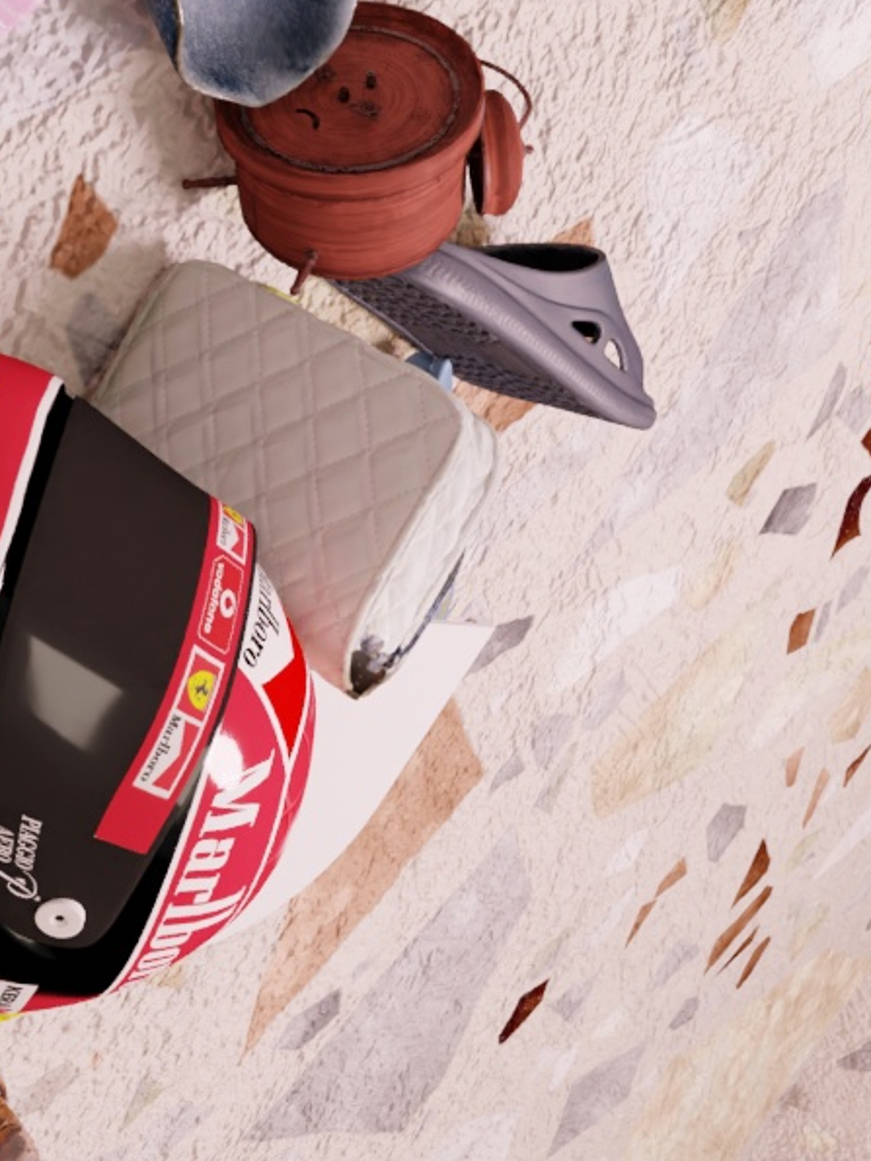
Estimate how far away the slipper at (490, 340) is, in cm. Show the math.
Opposite edges: (335, 283), (643, 363)
Real size across the view ≈ 17.1 cm
Size in the image = √((643 − 335)² + (363 − 283)²) = 318 px
Focal length ≈ 1790 px
Distance = focal length × real size ÷ size in the image = 1790 × 17.1 ÷ 318 = 96.3 cm
